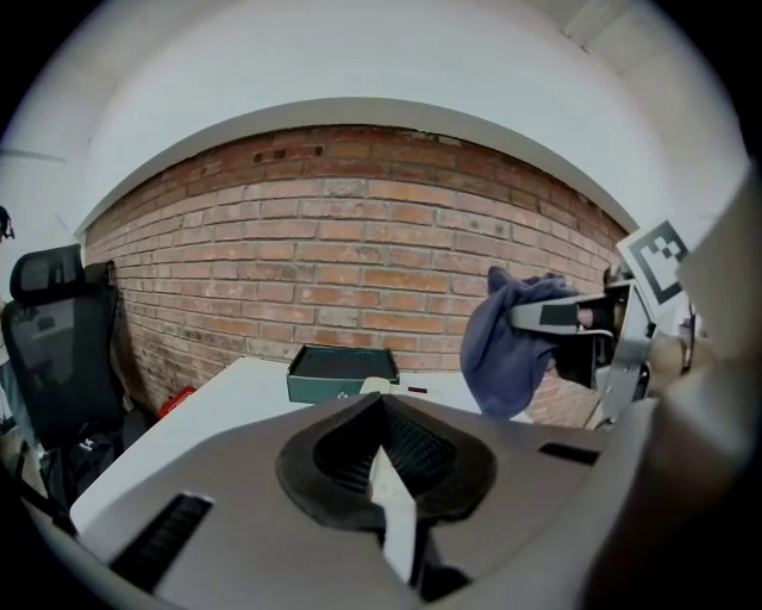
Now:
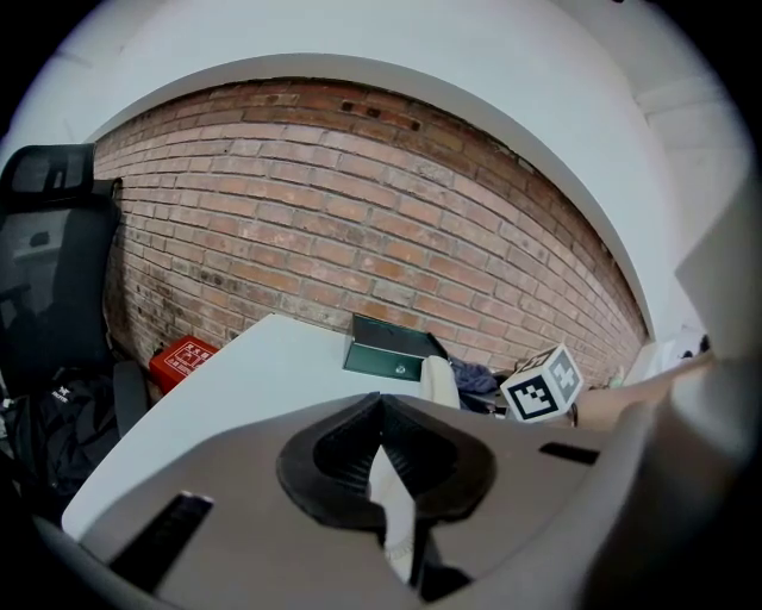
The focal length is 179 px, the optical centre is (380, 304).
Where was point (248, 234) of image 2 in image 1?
[209, 292]
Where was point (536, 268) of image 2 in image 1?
[498, 247]
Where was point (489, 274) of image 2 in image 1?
[438, 271]
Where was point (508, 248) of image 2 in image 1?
[454, 236]
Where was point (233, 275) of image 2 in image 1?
[208, 330]
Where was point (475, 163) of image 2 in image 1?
[388, 162]
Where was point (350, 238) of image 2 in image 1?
[285, 276]
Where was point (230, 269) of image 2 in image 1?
[204, 325]
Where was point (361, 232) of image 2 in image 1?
[293, 268]
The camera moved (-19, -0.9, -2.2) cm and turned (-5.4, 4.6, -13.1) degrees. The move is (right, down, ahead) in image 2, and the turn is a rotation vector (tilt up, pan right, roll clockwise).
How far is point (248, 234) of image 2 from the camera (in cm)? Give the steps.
In image 1: (209, 292)
Lens distortion: too large to triangulate
Estimated depth ≈ 42.6 cm
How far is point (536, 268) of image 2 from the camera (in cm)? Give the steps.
In image 1: (498, 247)
Lens distortion: too large to triangulate
Estimated depth ≈ 49.8 cm
